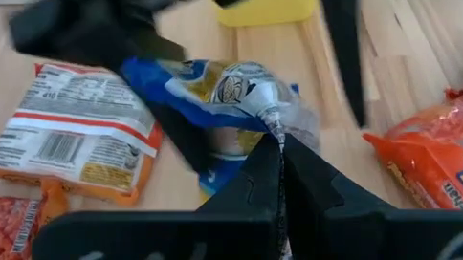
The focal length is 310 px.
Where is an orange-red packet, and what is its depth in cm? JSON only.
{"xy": [79, 138], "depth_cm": 24.6}
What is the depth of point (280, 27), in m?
0.35
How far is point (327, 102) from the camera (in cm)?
29.6
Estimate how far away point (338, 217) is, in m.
0.06
